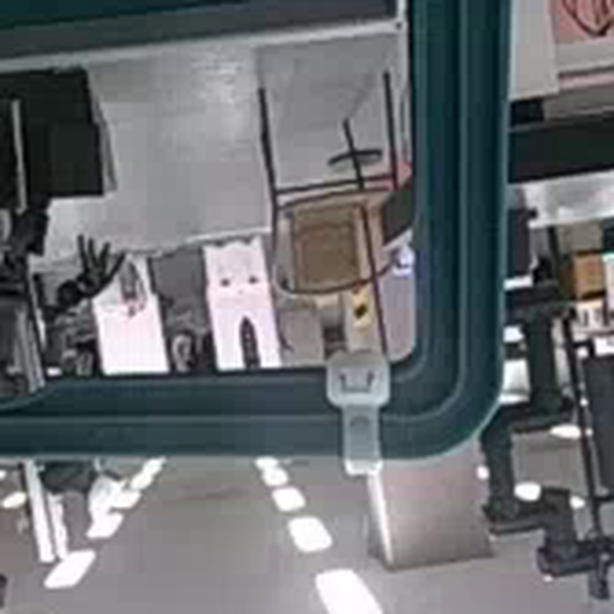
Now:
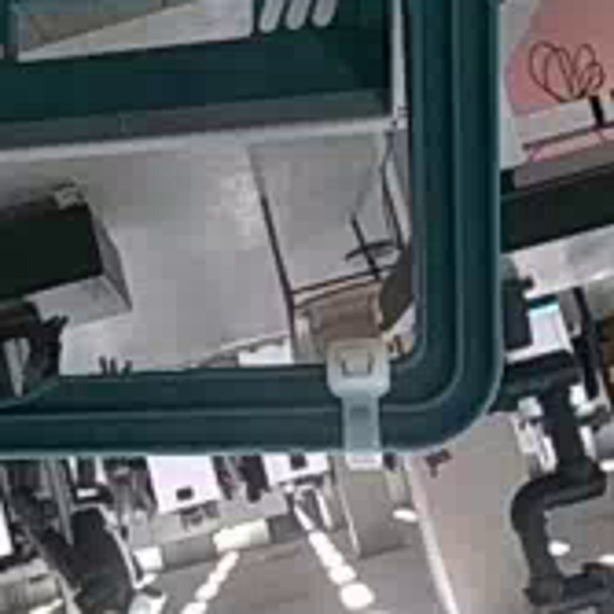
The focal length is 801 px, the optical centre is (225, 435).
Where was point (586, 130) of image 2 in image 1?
out of view
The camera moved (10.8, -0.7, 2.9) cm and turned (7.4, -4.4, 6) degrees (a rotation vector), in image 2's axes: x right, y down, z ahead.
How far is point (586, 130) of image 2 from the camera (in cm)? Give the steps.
Same point in image 1: out of view, so can't triangulate
Depth by eye ≈ 140.7 cm
